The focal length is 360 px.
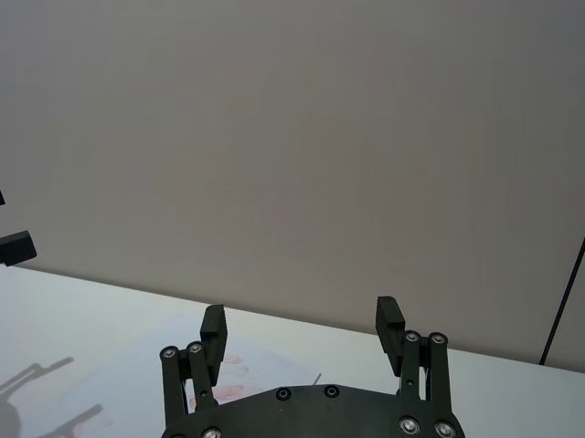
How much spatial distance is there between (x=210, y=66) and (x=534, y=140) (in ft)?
1.007

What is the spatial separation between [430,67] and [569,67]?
0.338 ft

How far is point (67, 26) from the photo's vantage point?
1.261ft

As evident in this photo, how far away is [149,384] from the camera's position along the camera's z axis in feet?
1.195

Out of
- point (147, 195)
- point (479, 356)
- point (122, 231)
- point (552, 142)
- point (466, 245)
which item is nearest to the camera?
point (552, 142)

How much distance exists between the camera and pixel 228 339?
42.3 centimetres

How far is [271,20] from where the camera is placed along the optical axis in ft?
1.068

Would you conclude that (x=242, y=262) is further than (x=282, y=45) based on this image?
Yes

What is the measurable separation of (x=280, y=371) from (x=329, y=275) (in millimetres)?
120

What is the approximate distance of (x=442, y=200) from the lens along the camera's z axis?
352 mm

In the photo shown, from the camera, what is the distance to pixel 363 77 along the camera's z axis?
1.065 feet

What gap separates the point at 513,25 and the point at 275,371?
38.2 centimetres

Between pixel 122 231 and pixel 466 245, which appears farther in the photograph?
pixel 122 231

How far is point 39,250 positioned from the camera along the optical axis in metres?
0.554

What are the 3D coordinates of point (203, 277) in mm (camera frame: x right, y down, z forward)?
(-117, 79, 483)

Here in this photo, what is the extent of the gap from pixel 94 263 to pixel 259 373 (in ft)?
1.029

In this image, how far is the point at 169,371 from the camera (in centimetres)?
13.0

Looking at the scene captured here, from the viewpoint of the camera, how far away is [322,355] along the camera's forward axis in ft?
1.327

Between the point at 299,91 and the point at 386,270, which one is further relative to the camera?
the point at 386,270

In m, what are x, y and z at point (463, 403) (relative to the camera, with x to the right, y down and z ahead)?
(0.169, 0.181, 0.349)

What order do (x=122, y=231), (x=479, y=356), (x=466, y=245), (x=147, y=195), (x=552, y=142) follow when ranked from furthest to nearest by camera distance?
(x=122, y=231) → (x=147, y=195) → (x=479, y=356) → (x=466, y=245) → (x=552, y=142)

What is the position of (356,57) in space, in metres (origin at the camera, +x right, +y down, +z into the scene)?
(0.059, -0.144, 0.319)

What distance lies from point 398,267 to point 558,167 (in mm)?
174
